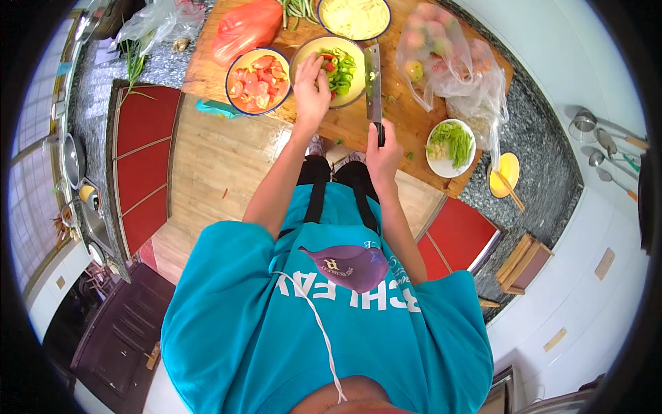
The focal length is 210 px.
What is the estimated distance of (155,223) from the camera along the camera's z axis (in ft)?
4.726

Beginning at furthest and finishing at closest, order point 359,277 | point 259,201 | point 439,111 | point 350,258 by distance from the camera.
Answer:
1. point 439,111
2. point 259,201
3. point 350,258
4. point 359,277

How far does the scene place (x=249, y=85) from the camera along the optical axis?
42.4cm

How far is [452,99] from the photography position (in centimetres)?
45.5

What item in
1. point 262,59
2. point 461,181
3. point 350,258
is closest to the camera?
point 350,258

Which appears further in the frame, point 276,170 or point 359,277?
point 276,170

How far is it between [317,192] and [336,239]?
0.180m

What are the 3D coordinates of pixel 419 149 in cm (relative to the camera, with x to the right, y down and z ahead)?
(25.9, -15.8, 57.1)

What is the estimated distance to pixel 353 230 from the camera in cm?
41.8

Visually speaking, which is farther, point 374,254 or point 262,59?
point 262,59

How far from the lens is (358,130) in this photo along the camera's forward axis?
0.545 metres

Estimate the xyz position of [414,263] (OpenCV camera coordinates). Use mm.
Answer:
(167, 123, 395)

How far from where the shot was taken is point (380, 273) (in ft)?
0.957

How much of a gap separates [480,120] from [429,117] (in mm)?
163

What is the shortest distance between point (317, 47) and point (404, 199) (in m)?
1.224

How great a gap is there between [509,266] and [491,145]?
72.1 cm

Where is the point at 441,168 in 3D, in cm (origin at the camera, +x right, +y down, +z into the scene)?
(32.9, -10.3, 57.2)

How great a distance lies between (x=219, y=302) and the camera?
0.639 feet

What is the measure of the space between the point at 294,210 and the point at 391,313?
31.4 cm

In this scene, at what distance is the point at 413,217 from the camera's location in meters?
1.490

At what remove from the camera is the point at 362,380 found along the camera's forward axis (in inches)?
5.85

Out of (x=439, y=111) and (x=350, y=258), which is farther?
(x=439, y=111)

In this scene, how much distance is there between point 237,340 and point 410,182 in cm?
141.2
